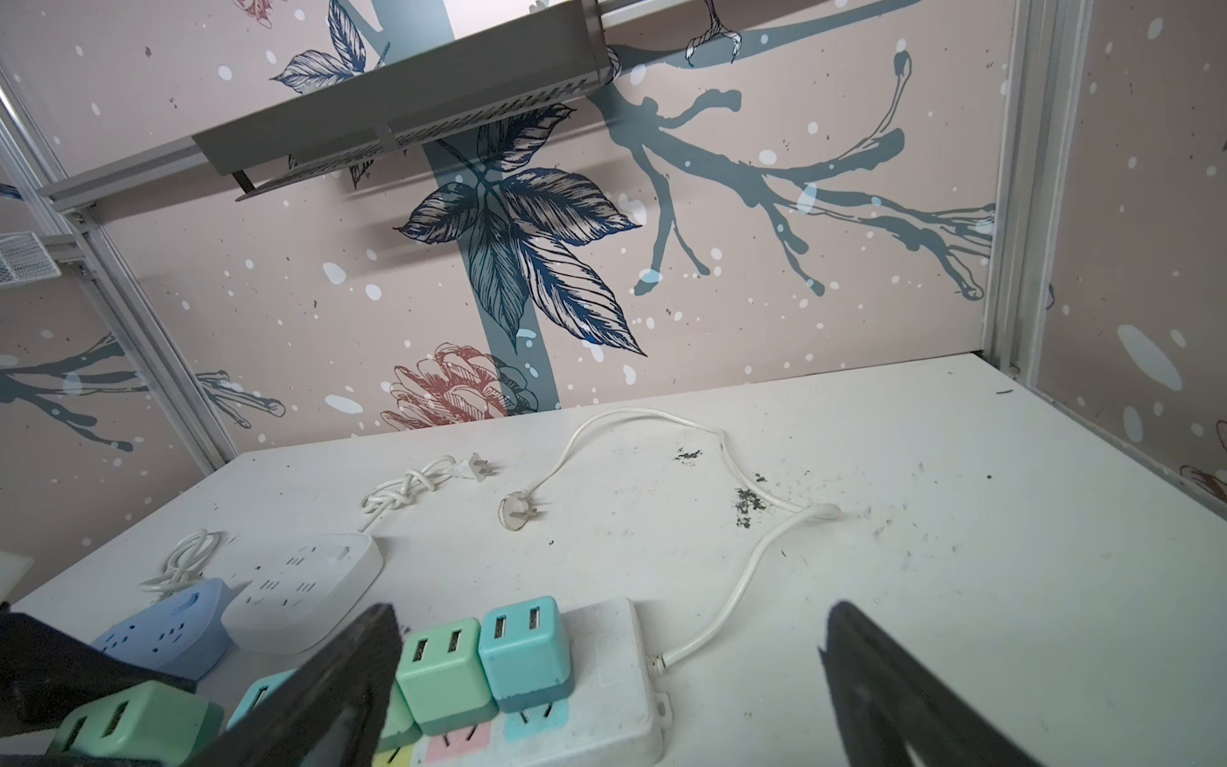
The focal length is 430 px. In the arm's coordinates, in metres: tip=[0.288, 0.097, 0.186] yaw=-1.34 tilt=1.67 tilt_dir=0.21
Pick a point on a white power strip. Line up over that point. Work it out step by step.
White power strip: at (602, 728)
Spot straight below the gripper: below the picture
Offset right in the picture ≈ -0.033 m
Offset up in the picture ≈ 0.074 m
Picture right, in the arm's axes = (cos(yaw), sin(yaw)) = (cos(-1.34), sin(-1.34)) = (0.229, -0.973)
Picture up, in the arm's axes = (-sin(yaw), cos(yaw)) = (0.973, 0.229)
Move = offset right × picture right + offset up × picture up = -0.033 × (0.229, -0.973) + 0.074 × (0.973, 0.229) = (0.064, 0.049) m
New position = tip + move = (0.288, 0.097) + (0.064, 0.049) = (0.352, 0.146) m
Distance to move = √(0.064² + 0.049²) = 0.081 m
Lined up to begin with (within 0.02 m)? 0.081 ≥ 0.02, so no
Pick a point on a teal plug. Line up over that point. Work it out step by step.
Teal plug: at (526, 645)
Spot straight below the gripper: below the picture
Offset right in the picture ≈ -0.063 m
Offset up in the picture ≈ 0.087 m
Picture right, in the arm's axes = (cos(yaw), sin(yaw)) = (cos(-1.34), sin(-1.34)) = (0.229, -0.973)
Picture up, in the arm's axes = (-sin(yaw), cos(yaw)) = (0.973, 0.229)
Move = offset right × picture right + offset up × picture up = -0.063 × (0.229, -0.973) + 0.087 × (0.973, 0.229) = (0.070, 0.081) m
New position = tip + move = (0.288, 0.097) + (0.070, 0.081) = (0.358, 0.178) m
Distance to move = √(0.070² + 0.081²) = 0.107 m
Lined up to begin with (within 0.02 m)? 0.107 ≥ 0.02, so no
